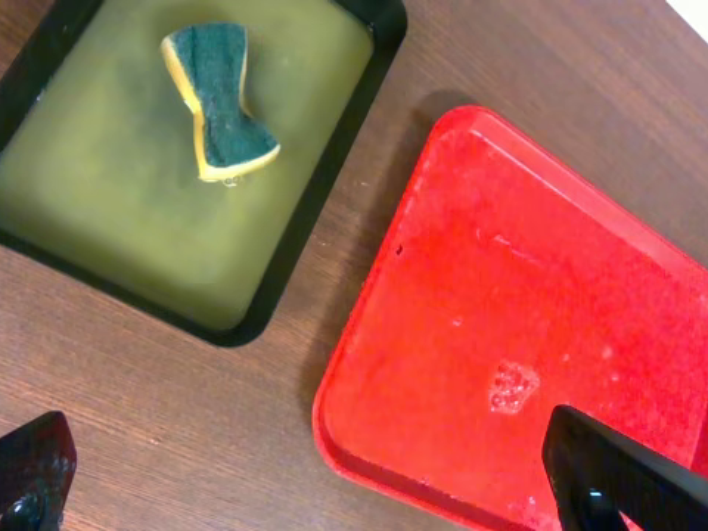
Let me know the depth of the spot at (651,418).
47.6 centimeters

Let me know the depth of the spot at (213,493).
30.4 centimeters

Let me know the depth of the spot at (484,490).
39.1 centimeters

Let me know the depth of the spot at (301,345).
33.5 centimeters

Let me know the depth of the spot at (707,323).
51.8 centimeters

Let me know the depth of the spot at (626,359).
46.7 centimeters

